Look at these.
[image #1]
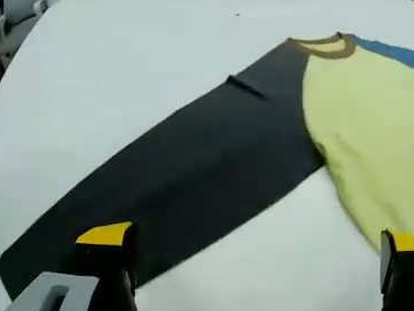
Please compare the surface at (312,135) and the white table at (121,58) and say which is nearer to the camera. the surface at (312,135)
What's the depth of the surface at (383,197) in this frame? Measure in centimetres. 17.5 centimeters
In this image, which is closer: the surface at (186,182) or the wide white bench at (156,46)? the surface at (186,182)
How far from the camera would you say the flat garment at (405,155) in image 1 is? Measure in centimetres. 19.8 centimeters
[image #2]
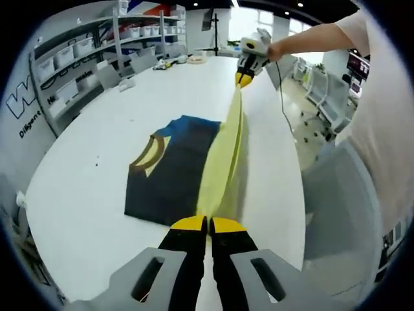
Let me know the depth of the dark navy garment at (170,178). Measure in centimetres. 30.4 centimeters
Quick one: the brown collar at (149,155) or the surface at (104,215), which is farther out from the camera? the brown collar at (149,155)
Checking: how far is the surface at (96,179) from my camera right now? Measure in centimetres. 28.9 centimeters
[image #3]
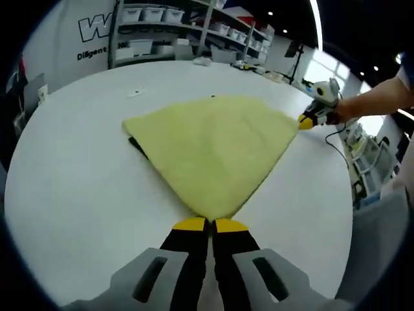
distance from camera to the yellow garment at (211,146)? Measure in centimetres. 18.7 centimeters
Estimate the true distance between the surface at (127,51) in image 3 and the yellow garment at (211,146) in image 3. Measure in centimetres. 201.1 centimeters
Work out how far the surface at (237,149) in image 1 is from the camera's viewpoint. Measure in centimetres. 21.8 centimeters
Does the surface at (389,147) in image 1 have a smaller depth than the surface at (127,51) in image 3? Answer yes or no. yes
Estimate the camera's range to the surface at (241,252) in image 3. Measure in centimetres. 6.0 centimeters
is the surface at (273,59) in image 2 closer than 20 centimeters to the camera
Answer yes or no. no
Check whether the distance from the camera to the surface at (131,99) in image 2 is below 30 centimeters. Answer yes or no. no
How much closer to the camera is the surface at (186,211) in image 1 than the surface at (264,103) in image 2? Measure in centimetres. 38.0 centimeters
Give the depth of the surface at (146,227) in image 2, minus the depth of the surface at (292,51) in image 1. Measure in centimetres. -8.5 centimeters
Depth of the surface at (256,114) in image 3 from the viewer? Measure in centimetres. 31.4 centimeters
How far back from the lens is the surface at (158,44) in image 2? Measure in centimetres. 259.4 centimeters
